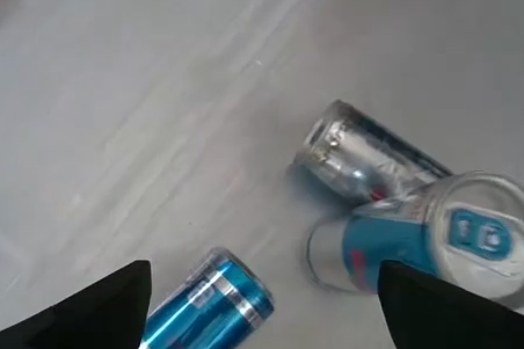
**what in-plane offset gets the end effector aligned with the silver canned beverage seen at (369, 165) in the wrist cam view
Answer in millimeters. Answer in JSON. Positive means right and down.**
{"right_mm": 74, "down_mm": -4}

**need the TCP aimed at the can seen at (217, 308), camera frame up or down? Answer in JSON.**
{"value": "down"}

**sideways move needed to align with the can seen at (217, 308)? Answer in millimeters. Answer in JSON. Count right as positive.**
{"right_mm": -15}

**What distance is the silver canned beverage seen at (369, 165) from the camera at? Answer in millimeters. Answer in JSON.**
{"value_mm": 223}

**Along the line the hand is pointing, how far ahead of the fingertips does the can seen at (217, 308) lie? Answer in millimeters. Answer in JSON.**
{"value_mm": 68}

